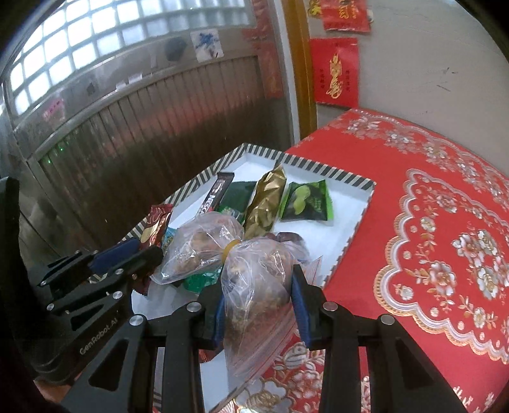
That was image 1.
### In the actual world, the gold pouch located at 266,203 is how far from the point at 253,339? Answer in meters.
The gold pouch located at 266,203 and the point at 253,339 are 0.155 meters apart.

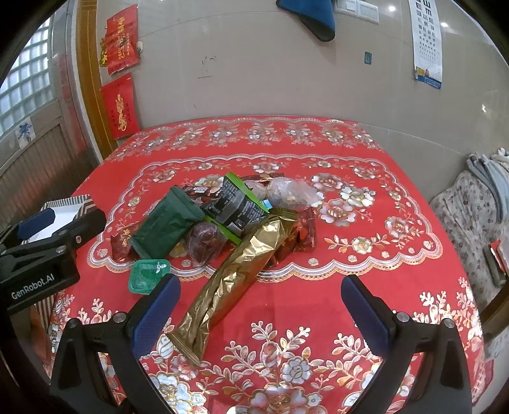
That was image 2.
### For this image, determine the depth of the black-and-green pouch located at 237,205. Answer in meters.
In camera coordinates, the black-and-green pouch located at 237,205 has a depth of 0.196 meters.

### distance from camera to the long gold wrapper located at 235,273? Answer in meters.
Relative to the camera, the long gold wrapper located at 235,273 sits at a depth of 0.177 meters.

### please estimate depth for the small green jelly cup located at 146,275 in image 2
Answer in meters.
The small green jelly cup located at 146,275 in image 2 sits 0.186 meters from the camera.

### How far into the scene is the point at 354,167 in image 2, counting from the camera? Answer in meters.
Relative to the camera, the point at 354,167 in image 2 sits at a depth of 0.367 meters.

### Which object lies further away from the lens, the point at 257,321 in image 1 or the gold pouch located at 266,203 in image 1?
Looking at the point at 257,321 in image 1 and the gold pouch located at 266,203 in image 1, the one further back is the gold pouch located at 266,203 in image 1.

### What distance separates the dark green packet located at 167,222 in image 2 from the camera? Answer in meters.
The distance between the camera and the dark green packet located at 167,222 in image 2 comes out to 0.205 meters.

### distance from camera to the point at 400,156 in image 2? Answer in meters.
The range from the camera to the point at 400,156 in image 2 is 0.681 meters.

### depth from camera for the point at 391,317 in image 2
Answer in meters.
In camera coordinates, the point at 391,317 in image 2 has a depth of 0.062 meters.

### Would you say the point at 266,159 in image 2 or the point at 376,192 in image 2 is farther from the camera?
Of the two, the point at 266,159 in image 2 and the point at 376,192 in image 2, the farther is the point at 266,159 in image 2.

